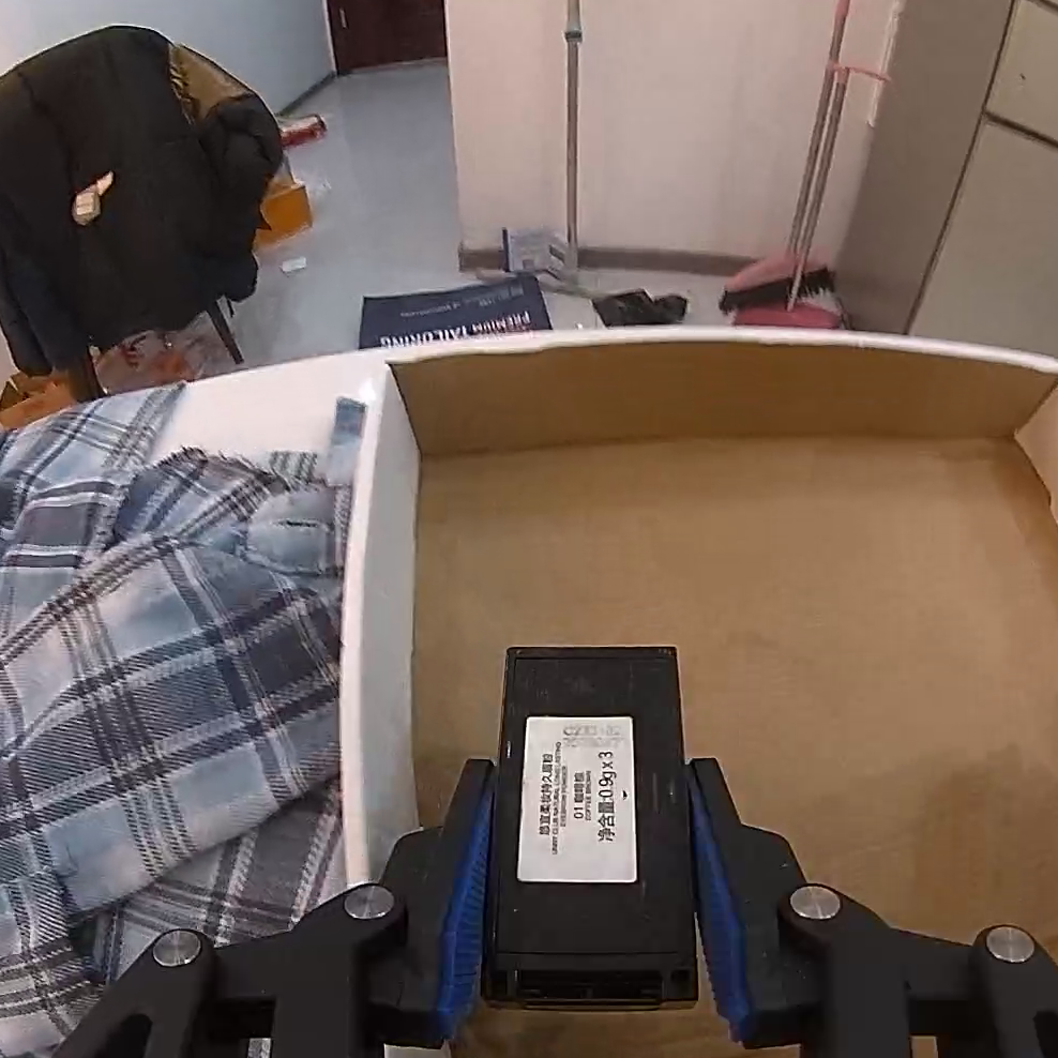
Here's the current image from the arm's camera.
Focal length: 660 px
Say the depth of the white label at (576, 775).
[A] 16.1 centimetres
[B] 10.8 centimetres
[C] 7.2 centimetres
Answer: B
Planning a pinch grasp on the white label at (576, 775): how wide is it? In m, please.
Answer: 0.018 metres
